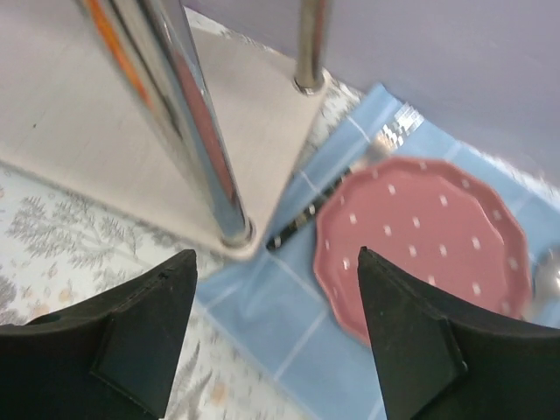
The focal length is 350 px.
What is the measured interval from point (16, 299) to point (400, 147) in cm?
41.0

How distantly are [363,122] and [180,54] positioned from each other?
0.311 m

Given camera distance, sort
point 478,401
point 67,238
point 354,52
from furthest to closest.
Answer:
point 354,52 > point 67,238 > point 478,401

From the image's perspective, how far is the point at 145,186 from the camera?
0.291 m

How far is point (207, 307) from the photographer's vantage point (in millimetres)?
305

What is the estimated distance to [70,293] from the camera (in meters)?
0.325

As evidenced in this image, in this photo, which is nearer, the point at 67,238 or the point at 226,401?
the point at 226,401

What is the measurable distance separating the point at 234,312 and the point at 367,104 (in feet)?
0.864

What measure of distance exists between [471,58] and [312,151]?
168mm

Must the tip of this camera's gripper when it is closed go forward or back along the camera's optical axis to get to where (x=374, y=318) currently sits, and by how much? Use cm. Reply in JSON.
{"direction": "back", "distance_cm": 2.3}

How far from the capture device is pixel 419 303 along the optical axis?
0.088 metres

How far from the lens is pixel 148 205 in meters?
0.285

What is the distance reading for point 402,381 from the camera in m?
0.097

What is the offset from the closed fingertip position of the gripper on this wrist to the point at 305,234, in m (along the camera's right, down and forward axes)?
(0.026, 0.001, 0.187)

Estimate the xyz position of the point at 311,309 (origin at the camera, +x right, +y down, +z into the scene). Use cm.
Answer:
(2.8, 8.7, 31.5)

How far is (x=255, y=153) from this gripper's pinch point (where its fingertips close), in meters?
0.169

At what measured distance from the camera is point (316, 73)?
0.305m

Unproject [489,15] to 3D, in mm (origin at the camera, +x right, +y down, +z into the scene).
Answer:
(164, -155, 266)

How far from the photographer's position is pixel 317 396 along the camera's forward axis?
0.286 m

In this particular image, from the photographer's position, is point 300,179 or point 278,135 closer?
point 278,135

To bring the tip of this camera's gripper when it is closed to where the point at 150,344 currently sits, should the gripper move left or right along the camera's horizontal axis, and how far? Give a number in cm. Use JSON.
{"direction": "left", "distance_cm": 3.6}

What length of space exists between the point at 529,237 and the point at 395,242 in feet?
0.439

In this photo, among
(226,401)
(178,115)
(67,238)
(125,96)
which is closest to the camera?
(178,115)

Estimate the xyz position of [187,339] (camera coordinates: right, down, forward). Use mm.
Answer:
(-85, 115, 312)

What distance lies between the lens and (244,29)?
1.395ft

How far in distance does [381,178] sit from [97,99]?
28.5 cm

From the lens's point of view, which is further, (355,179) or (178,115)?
(355,179)
